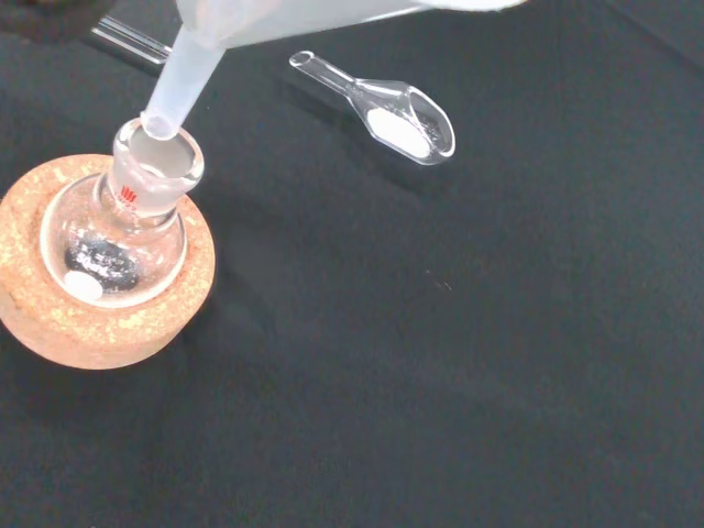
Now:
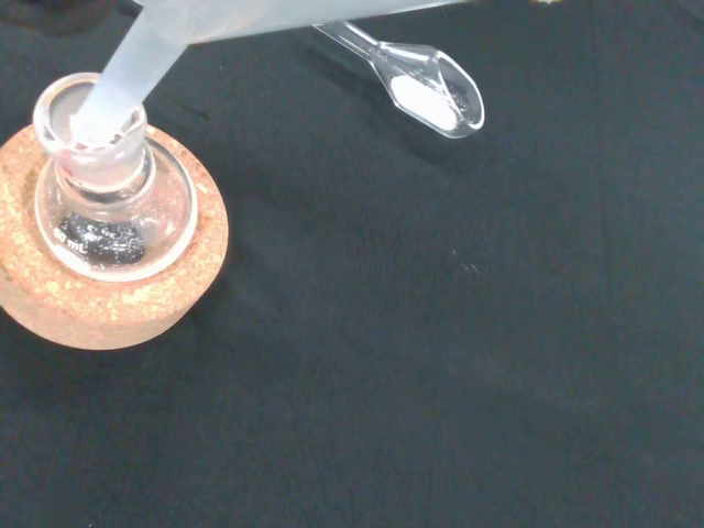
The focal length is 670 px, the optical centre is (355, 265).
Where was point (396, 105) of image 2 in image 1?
[373, 135]
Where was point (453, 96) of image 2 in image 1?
[425, 126]
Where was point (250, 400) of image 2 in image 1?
[237, 413]
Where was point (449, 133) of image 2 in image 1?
[422, 160]
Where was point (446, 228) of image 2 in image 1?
[420, 249]
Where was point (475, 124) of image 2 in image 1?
[446, 152]
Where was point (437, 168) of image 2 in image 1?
[411, 194]
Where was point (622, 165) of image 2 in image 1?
[589, 185]
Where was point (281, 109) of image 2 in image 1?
[264, 143]
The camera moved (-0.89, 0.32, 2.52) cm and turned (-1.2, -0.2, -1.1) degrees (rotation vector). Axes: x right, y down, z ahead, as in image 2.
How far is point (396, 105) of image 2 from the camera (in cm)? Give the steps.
Same point in image 1: (373, 135)
Lens distortion: small
With the camera's turn undone = (373, 135) rotated by (1.2, 0.2, 1.1) degrees = (378, 121)
Disparity in x = 378 - 396 = -18 px
Pixels from centre = 378 - 355 = 23 px
Depth = (focal length * move right - pixels from centre * move ahead) / disparity = (670 * (-0.89) - 23 * 2.52) / (-18) = (-596.3 - 57.96) / (-18) = -654.26 / (-18) = 36.3 cm
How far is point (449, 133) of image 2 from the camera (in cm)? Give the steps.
Same point in image 1: (422, 160)
Lens distortion: small
With the camera's turn undone = (422, 160) rotated by (1.2, 0.2, 1.1) degrees = (427, 147)
Disparity in x = 427 - 449 = -22 px
Pixels from centre = 427 - 355 = 72 px
Depth = (focal length * move right - pixels from centre * move ahead) / disparity = (670 * (-0.89) - 72 * 2.52) / (-22) = (-596.3 - 181.44) / (-22) = -777.74 / (-22) = 35.4 cm
